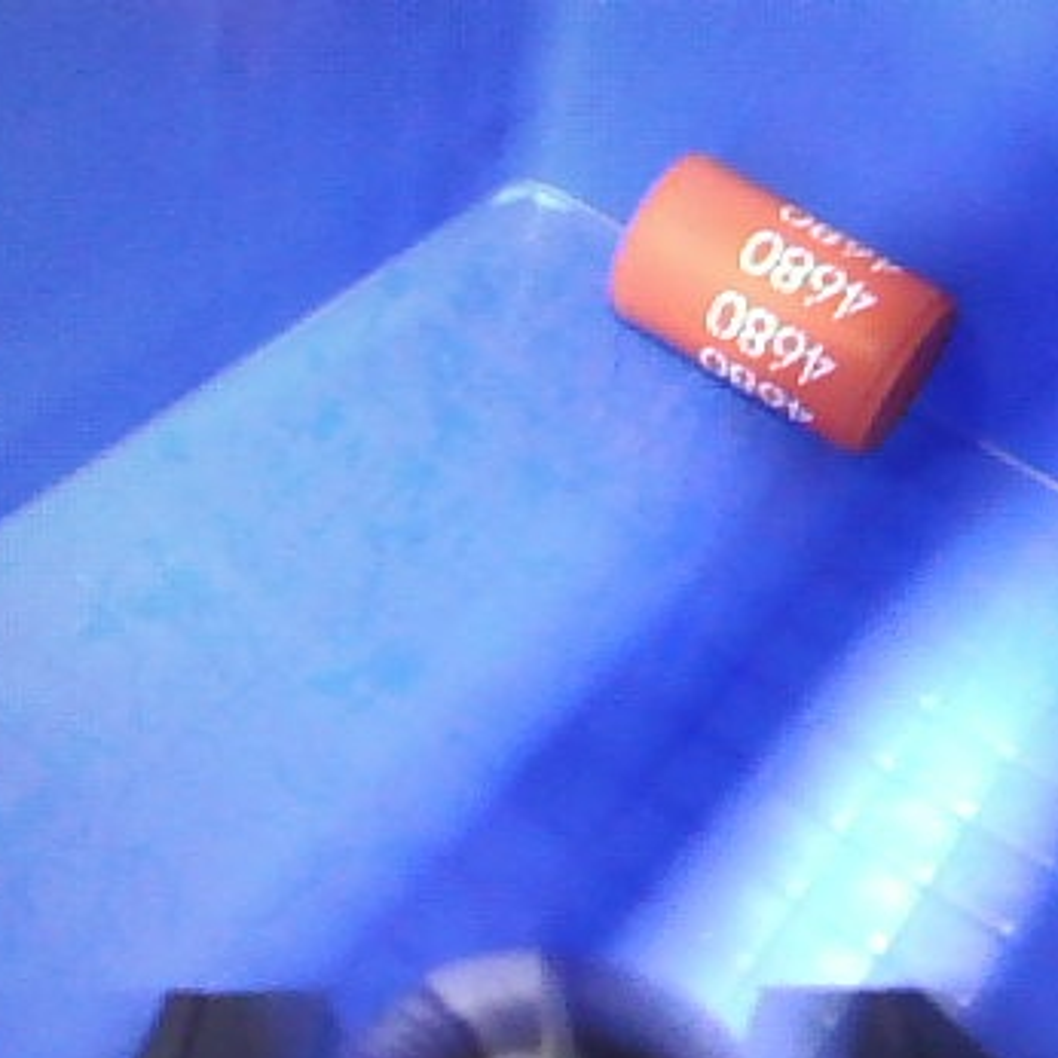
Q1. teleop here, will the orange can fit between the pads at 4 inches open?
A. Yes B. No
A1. A.

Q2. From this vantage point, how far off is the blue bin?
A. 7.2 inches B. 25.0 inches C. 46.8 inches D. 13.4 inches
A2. D.

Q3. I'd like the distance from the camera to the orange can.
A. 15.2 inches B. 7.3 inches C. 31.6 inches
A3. A.

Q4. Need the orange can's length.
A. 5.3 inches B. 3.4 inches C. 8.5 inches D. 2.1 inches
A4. B.

